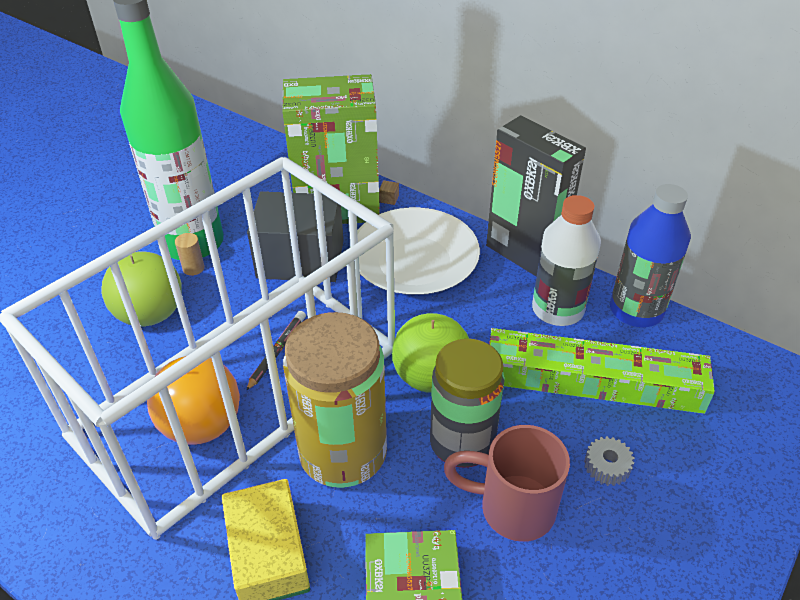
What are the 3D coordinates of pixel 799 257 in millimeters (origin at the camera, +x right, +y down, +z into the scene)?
(560, -60, 1098)

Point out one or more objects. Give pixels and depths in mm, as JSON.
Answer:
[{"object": "cylinder", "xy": [189, 253], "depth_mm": 884}, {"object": "sponge", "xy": [264, 543], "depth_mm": 630}]

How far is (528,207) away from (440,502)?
33.5cm

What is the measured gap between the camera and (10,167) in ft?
3.467

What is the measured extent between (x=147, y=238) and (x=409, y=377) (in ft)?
0.892

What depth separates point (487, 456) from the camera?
65.2 cm

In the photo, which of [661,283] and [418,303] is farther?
[418,303]

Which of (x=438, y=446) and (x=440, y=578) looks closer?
(x=440, y=578)

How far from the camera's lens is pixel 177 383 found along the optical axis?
0.700 meters

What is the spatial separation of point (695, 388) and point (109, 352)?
0.593 meters

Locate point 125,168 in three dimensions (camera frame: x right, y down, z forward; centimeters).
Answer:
(-36.9, -17.7, 105.4)

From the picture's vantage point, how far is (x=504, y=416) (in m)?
0.765

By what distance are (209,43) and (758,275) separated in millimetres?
1124

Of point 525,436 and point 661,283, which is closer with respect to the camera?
point 525,436

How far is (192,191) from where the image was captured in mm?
863

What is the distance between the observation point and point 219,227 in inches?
36.72

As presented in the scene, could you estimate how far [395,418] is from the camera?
0.764m

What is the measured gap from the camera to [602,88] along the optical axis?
1123mm
